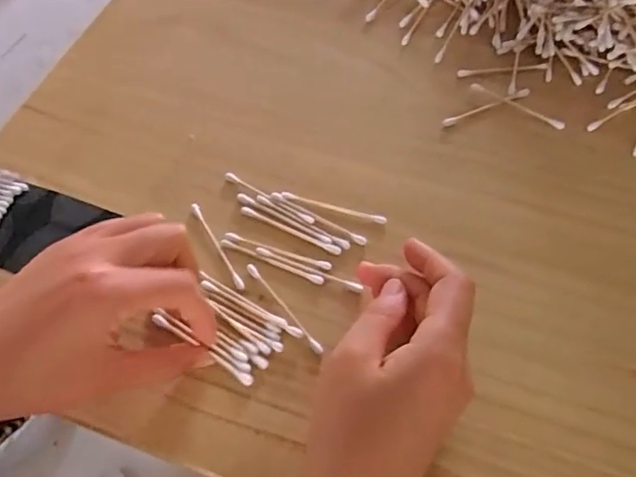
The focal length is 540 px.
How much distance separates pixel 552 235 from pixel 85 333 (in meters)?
0.27

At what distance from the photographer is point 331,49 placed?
17.18 inches

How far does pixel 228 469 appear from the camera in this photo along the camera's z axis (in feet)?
0.91

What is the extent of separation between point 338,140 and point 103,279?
8.03 inches

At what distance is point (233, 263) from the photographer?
336 millimetres

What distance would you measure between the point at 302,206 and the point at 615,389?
0.21 m

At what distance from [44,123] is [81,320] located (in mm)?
232

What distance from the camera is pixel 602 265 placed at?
1.075ft

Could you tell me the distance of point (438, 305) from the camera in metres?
0.25

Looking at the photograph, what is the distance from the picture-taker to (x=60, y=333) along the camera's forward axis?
0.24 metres

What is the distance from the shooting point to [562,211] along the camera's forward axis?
34.7 cm

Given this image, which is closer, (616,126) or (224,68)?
(616,126)

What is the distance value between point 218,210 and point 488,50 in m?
0.25

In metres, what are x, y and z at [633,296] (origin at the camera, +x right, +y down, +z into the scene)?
(0.186, 0.034, 0.318)

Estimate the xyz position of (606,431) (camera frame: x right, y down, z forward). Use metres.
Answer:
(0.150, 0.100, 0.279)

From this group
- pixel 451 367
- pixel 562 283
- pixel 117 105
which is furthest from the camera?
pixel 117 105

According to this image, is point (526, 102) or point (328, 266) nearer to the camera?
point (328, 266)

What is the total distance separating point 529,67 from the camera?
1.345 ft

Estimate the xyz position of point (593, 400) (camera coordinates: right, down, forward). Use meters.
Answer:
(0.148, 0.087, 0.288)

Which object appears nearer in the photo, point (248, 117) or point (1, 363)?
point (1, 363)

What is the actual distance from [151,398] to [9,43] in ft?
4.89

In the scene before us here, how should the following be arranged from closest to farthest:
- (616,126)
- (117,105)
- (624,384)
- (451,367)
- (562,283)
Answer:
(451,367) → (624,384) → (562,283) → (616,126) → (117,105)

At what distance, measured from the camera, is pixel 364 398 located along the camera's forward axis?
0.23m
